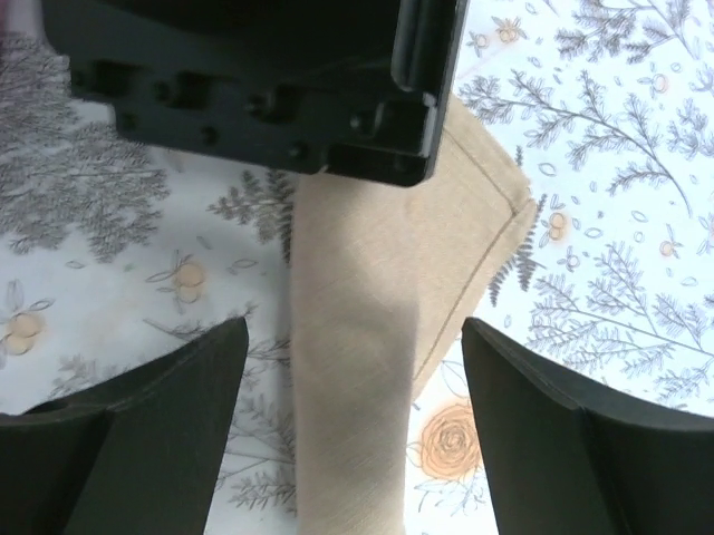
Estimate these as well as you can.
Q1. Which is further off, the surface at (56, 172) or the surface at (464, 434)?
(A) the surface at (464, 434)
(B) the surface at (56, 172)
A1. (A)

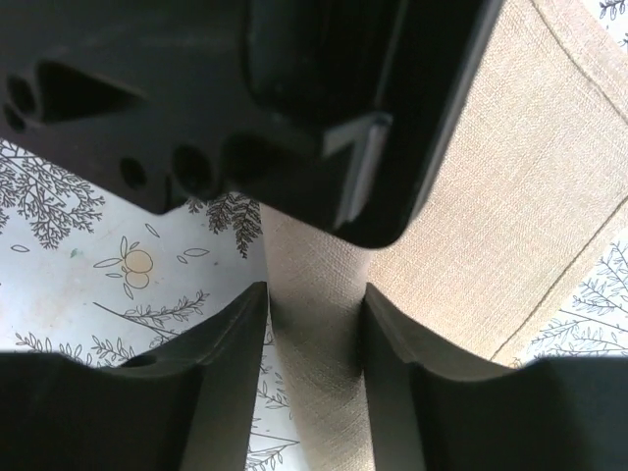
Q2. Which is further off, the surface at (194, 449) or the surface at (521, 32)?
(A) the surface at (521, 32)
(B) the surface at (194, 449)
A2. (A)

